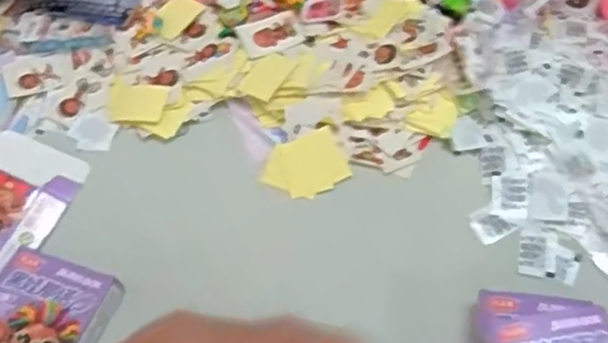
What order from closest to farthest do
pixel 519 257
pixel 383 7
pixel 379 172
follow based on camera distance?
1. pixel 519 257
2. pixel 379 172
3. pixel 383 7

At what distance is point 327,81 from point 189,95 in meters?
0.101

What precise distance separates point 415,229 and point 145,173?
18.8 centimetres

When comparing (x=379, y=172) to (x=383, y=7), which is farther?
(x=383, y=7)

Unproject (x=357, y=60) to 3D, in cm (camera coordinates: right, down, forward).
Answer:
(3.8, -7.9, 47.7)

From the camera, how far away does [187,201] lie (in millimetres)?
458

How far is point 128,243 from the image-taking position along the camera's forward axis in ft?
1.465

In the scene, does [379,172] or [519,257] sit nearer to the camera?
[519,257]

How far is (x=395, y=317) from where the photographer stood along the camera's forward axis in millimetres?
413

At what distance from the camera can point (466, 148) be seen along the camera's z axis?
45.5 cm

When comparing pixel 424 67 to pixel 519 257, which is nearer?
pixel 519 257

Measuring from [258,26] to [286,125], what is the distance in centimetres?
8.8

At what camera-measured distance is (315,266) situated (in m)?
0.434

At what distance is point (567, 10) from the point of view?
49.6 cm

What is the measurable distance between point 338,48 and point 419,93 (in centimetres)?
6.9

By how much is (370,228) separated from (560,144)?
0.458ft

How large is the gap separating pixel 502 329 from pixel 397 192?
12.9 cm

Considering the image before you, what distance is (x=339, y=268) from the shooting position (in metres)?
0.432

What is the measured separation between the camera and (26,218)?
0.455m

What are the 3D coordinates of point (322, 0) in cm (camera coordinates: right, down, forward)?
(1.5, -13.3, 51.9)

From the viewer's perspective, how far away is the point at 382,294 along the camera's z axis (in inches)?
16.59

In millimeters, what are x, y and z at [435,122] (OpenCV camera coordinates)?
(93, -34, 464)

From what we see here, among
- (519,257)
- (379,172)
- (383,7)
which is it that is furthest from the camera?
(383,7)
